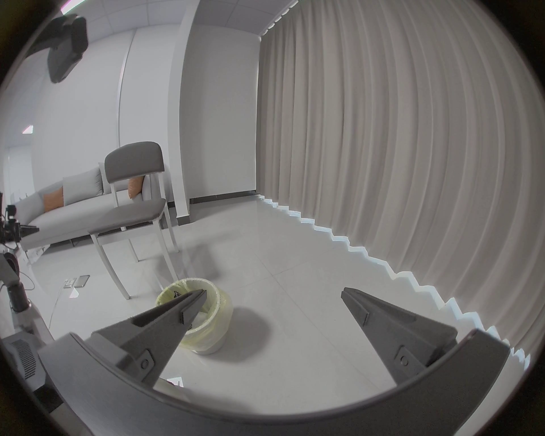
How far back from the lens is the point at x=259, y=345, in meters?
0.472 meters

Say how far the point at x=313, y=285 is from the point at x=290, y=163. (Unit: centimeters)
135.7 centimeters

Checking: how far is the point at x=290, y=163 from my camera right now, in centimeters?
166.6 centimeters

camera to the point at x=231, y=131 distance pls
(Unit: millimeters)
1986 millimeters

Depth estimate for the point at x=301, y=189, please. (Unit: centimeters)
159.8 centimeters

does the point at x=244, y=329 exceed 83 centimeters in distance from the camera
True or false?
false

